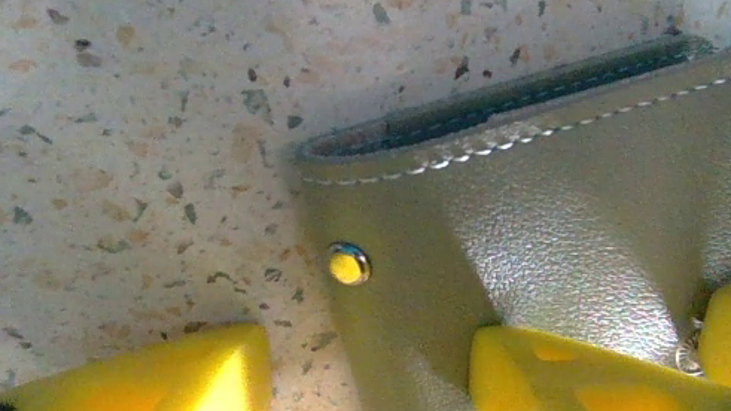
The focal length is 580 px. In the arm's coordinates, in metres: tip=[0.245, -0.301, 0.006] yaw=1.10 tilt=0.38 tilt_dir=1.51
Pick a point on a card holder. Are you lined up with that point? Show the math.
Card holder: at (605, 195)
Spot straight below the gripper: (374, 347)
Error right in the image ≈ 0.030 m
Error up in the image ≈ 0.027 m
Image right, in the arm's axes = (cos(yaw), sin(yaw)) = (cos(1.10), sin(1.10)) = (0.454, 0.891)
Image up, in the arm's axes = (-sin(yaw), cos(yaw)) = (-0.891, 0.454)
Move = error right · image right + error up · image up = 0.030 · (0.454, 0.891) + 0.027 · (-0.891, 0.454) = (-0.010, 0.039) m
New position = tip + move = (0.245, -0.301) + (-0.010, 0.039) = (0.235, -0.262) m
Distance to move = √((-0.010)² + 0.039²) = 0.040 m
Lined up (within 0.02 m)? 0.040 ≥ 0.02, so no
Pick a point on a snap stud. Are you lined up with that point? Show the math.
Snap stud: at (349, 262)
Spot straight below the gripper: (374, 347)
Error right in the image ≈ -0.006 m
Error up in the image ≈ 0.021 m
Image right, in the arm's axes = (cos(yaw), sin(yaw)) = (cos(1.10), sin(1.10)) = (0.454, 0.891)
Image up, in the arm's axes = (-sin(yaw), cos(yaw)) = (-0.891, 0.454)
Move = error right · image right + error up · image up = -0.006 · (0.454, 0.891) + 0.021 · (-0.891, 0.454) = (-0.021, 0.004) m
New position = tip + move = (0.245, -0.301) + (-0.021, 0.004) = (0.224, -0.297) m
Distance to move = √((-0.021)² + 0.004²) = 0.021 m
Lined up (within 0.02 m)? 0.021 ≥ 0.02, so no
